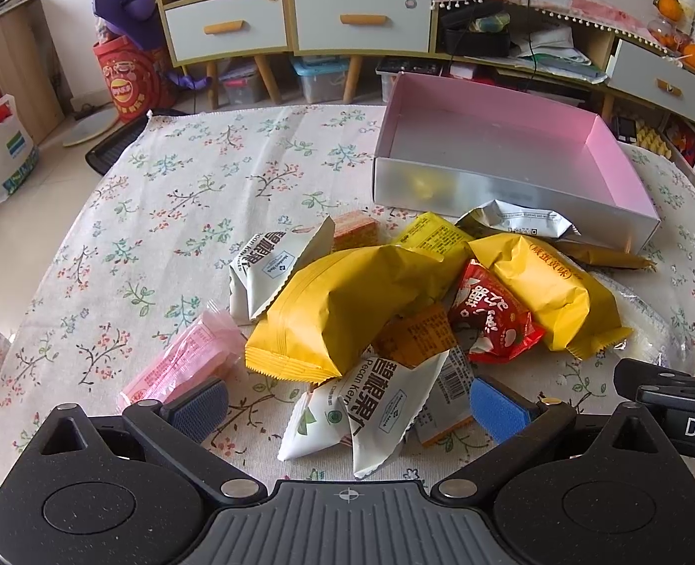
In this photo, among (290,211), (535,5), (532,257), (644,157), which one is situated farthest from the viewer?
(535,5)

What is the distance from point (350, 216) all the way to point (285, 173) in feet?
0.348

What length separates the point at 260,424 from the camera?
0.197 metres

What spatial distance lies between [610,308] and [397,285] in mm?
131

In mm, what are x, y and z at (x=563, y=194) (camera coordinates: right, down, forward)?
(160, -67, 238)

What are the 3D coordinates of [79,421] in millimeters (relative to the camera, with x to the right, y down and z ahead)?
(-68, 35, 71)

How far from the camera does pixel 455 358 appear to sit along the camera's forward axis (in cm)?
20.0

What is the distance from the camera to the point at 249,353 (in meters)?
0.185

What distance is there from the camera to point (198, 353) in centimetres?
19.6

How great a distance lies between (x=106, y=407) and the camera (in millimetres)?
200

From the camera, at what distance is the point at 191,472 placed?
0.063 metres

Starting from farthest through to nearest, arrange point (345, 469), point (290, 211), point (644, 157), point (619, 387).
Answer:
point (644, 157) → point (290, 211) → point (345, 469) → point (619, 387)

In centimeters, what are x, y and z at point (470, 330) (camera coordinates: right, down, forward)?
(7.3, 2.8, 21.2)

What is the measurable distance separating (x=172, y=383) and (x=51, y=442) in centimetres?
12.5

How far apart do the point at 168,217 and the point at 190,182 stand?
0.162ft

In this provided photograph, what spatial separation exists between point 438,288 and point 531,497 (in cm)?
18.0

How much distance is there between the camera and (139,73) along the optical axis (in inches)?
38.27

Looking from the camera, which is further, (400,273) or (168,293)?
(168,293)

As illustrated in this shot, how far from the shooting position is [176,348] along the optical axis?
0.198 metres

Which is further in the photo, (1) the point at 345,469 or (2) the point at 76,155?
(2) the point at 76,155

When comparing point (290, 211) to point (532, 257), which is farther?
point (290, 211)

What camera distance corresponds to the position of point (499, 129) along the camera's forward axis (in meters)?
0.373

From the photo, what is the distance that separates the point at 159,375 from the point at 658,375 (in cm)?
24.8
